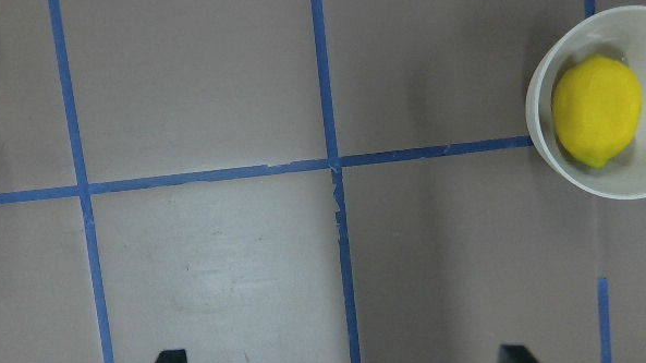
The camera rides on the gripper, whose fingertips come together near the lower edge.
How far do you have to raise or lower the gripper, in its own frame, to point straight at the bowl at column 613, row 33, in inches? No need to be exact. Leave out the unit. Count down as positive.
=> -6
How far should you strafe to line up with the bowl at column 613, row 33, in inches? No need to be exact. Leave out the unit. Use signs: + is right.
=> +10
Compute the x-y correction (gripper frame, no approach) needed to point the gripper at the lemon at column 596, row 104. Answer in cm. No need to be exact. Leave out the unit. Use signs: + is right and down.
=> [+22, -9]
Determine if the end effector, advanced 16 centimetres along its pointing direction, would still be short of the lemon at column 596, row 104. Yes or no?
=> yes
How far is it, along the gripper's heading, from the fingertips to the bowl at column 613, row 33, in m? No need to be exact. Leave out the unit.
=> 0.30
